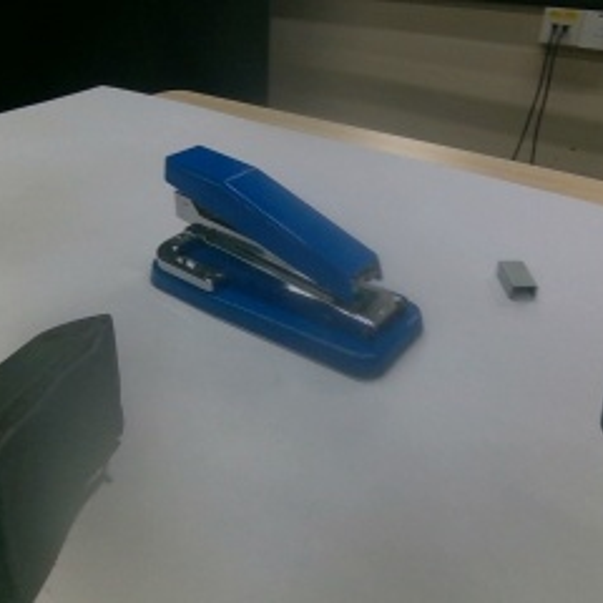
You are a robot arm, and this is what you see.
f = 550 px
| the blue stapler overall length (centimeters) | 12.9 |
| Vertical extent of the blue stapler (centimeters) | 5.8 |
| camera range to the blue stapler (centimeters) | 24.7 |
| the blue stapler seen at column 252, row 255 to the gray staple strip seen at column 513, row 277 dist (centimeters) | 12.8 |
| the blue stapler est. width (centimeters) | 5.9 |
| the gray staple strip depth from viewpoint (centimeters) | 26.9 |
